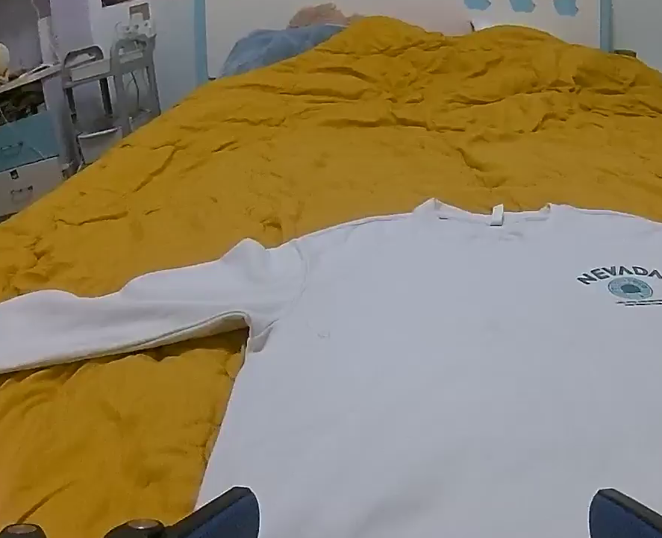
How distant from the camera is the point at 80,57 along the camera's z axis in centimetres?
179.3

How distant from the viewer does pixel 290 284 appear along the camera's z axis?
54.5 cm

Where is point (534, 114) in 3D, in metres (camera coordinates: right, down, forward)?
(0.429, -0.352, 1.128)

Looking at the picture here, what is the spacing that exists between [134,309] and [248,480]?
0.28 metres

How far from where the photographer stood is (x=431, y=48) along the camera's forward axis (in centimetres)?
151.7

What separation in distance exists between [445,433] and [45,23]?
223.0 cm

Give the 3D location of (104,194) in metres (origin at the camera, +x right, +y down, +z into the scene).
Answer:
(-0.391, -0.138, 0.895)

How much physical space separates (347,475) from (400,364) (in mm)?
123

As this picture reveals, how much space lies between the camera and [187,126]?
3.821 ft

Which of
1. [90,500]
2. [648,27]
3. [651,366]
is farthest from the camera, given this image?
[648,27]

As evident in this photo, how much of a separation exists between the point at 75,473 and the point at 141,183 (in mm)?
694

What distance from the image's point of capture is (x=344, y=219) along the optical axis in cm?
69.9

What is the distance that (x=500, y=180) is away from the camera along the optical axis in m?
0.79

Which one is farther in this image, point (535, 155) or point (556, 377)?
point (535, 155)

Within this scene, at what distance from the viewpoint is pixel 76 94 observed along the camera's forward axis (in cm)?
186.5

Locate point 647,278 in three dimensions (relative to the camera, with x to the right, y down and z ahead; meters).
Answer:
(0.320, 0.001, 0.500)

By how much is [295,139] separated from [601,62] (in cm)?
100.3

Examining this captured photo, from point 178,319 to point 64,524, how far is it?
0.23 metres

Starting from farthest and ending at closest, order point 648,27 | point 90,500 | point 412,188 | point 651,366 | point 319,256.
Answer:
1. point 648,27
2. point 412,188
3. point 319,256
4. point 651,366
5. point 90,500

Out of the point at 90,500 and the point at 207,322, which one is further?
the point at 207,322

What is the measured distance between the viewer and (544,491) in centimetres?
26.5

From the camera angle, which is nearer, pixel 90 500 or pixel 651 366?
pixel 90 500

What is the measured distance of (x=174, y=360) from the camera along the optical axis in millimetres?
446
